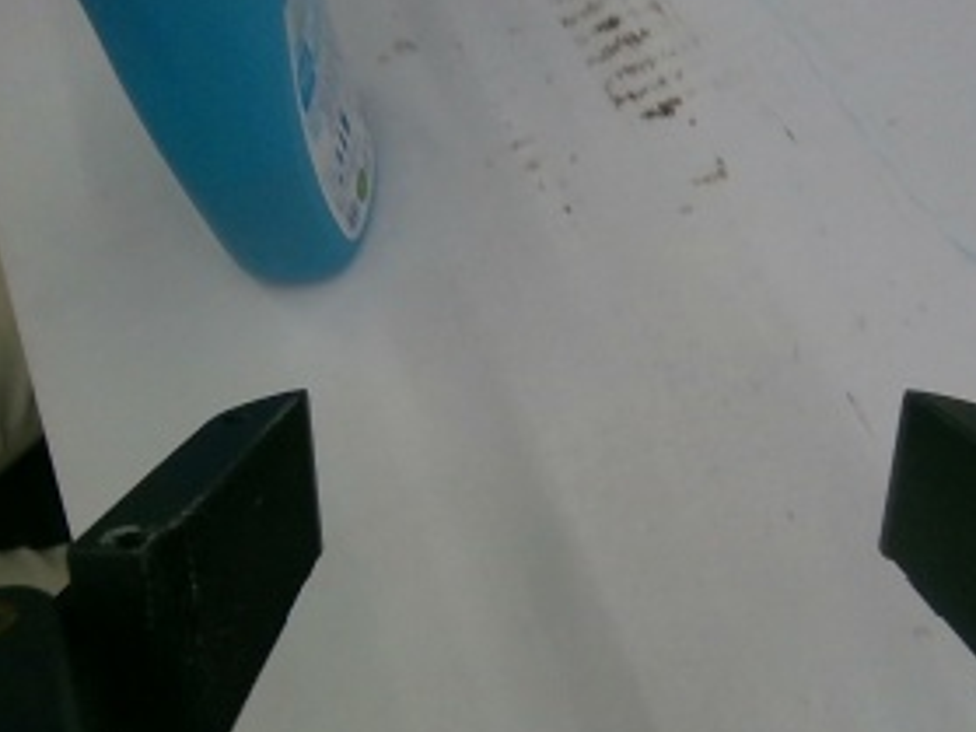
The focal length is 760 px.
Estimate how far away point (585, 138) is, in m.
0.277
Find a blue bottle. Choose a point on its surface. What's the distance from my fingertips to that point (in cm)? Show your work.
Where the fingertips would meet: pixel (590, 436), depth ≈ 11.2 cm
Blue bottle: pixel (218, 47), depth ≈ 16.7 cm
Forward = object depth - fingertip depth = 16.7 - 11.2 = 5.5 cm
Right of the fingertips ≈ -7.8 cm
Down from the fingertips ≈ -8.2 cm
Straight-line distance = sqrt(forward^2 + right^2 + down^2) = sqrt(5.5^2 + (-7.8)^2 + (-8.2)^2) = 12.6 cm
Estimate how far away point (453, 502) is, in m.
0.232
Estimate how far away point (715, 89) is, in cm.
28.3
